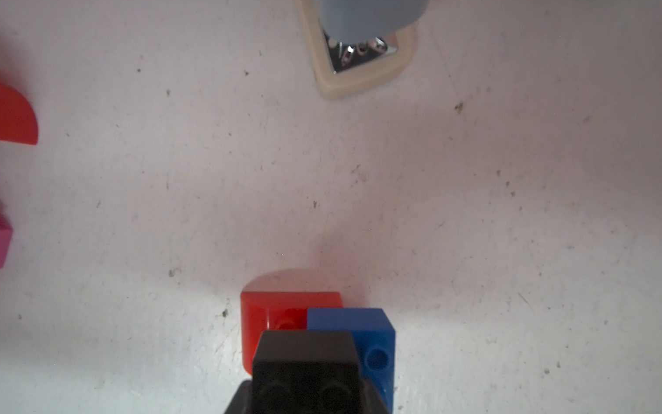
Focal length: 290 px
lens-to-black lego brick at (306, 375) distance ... 3.2 in
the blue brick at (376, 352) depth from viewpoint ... 4.2 in
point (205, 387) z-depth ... 5.5 in
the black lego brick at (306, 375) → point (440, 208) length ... 3.7 in
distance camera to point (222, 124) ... 5.2 in
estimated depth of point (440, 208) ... 5.6 in
